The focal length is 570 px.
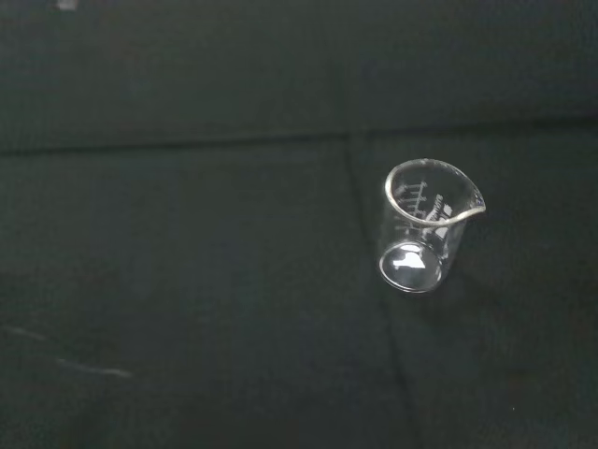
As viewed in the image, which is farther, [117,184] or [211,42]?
[211,42]

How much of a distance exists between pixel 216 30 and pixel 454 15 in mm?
338

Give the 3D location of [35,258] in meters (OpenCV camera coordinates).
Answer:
(-0.249, 0.031, 0.539)

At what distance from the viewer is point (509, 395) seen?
0.45 metres

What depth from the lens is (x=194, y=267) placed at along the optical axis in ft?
1.74

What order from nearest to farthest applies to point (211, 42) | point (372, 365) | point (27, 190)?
point (372, 365) < point (27, 190) < point (211, 42)

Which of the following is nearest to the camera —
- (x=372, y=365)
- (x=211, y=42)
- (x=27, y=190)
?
(x=372, y=365)

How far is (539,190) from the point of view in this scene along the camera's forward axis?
1.955ft

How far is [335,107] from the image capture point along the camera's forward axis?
68.7cm

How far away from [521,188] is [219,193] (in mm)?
315

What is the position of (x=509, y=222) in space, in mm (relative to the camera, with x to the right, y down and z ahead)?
(206, -3, 568)

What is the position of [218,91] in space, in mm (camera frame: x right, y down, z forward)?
(-103, -166, 706)

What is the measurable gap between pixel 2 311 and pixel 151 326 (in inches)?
5.23

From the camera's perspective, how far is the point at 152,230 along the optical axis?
561 millimetres

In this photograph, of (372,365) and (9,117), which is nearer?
(372,365)

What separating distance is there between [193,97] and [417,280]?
36.4cm

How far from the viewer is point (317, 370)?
0.46 metres

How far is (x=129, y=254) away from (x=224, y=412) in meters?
0.18

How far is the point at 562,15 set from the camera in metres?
0.82

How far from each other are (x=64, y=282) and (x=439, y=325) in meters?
0.34

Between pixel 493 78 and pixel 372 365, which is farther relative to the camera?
pixel 493 78

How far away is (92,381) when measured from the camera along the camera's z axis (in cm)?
45.9

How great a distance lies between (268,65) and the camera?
741mm
